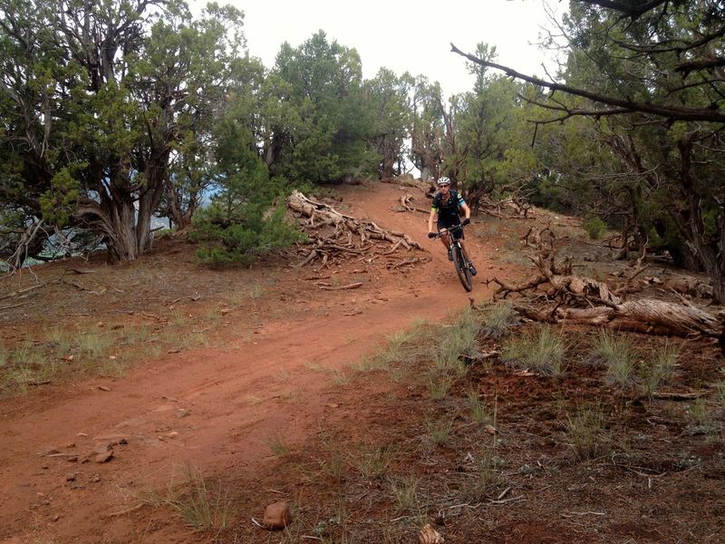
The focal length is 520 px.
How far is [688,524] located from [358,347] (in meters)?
4.56

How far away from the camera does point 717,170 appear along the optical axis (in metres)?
8.18

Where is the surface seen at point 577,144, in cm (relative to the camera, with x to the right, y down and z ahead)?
(535, -317, 1289)

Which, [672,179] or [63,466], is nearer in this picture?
[63,466]

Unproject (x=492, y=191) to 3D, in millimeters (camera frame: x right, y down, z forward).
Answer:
(5028, -3101, 20047)

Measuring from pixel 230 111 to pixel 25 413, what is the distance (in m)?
12.0

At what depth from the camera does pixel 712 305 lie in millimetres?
7547

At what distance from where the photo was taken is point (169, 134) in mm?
13398

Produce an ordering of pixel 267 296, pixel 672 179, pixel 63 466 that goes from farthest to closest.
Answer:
1. pixel 267 296
2. pixel 672 179
3. pixel 63 466

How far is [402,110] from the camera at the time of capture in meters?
30.1

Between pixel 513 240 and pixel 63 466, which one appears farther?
pixel 513 240

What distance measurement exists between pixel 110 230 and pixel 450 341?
1091cm

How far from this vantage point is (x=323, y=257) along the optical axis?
1387 centimetres

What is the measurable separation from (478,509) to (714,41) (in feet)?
24.9

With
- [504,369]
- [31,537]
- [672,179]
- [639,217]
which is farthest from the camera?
[639,217]

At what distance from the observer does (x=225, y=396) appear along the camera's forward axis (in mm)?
5180

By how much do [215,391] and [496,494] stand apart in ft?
11.3

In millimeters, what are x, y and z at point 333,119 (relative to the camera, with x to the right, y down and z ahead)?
(-1330, -6893, 23406)

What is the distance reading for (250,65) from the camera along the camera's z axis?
1554 centimetres

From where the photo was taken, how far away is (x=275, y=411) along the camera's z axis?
4.59 m

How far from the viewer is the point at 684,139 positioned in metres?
6.94

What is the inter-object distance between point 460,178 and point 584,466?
17648 mm

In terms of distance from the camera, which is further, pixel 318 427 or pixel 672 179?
pixel 672 179
